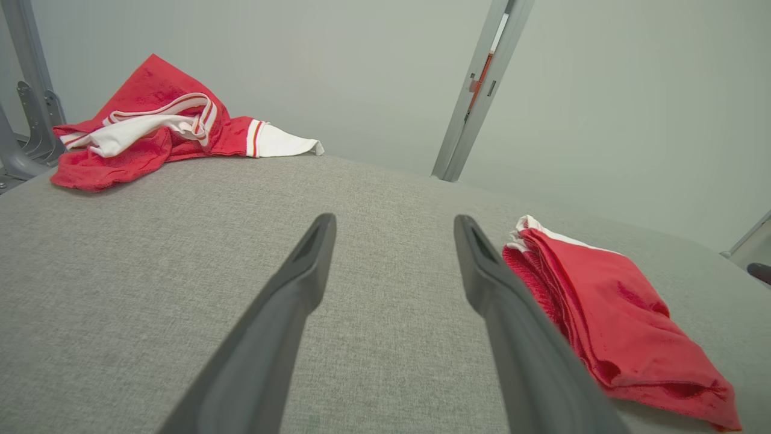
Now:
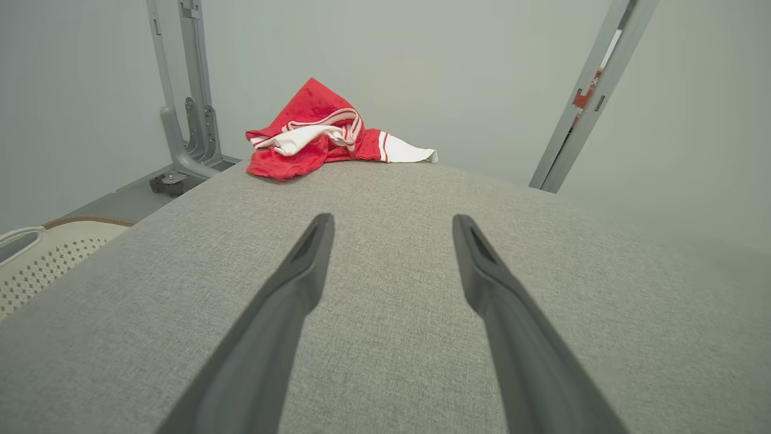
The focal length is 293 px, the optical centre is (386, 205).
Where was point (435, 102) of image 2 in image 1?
[329, 86]
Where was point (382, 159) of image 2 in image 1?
[248, 154]
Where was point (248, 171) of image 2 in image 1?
[52, 181]
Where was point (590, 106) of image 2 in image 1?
[483, 92]
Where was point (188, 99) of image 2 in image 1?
[21, 83]
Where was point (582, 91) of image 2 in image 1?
[475, 76]
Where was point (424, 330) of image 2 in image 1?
hidden
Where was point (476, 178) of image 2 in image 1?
[362, 171]
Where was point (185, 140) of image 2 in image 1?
[24, 135]
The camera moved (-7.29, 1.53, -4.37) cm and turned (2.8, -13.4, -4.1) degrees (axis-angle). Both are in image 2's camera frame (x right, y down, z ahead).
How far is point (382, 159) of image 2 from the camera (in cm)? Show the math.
Match in image 1: (248, 154)
Lens distortion: small
With the camera's turn undone = (248, 154) rotated by (-2.8, 13.4, 4.1) degrees = (328, 165)
Parallax in x = 328 - 382 = -54 px
Pixels from centre = 328 - 386 = -58 px
Depth = (focal length × move right - pixels from centre × move ahead) / parallax = (293 × (-7.29) - (-58) × (-4.37)) / (-54) = (-2135.97 - 253.46) / (-54) = -2389.43 / (-54) = 44.2 cm
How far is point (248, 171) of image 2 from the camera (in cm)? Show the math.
Match in image 1: (52, 181)
Lens distortion: too large to triangulate
Estimated depth ≈ 37.4 cm
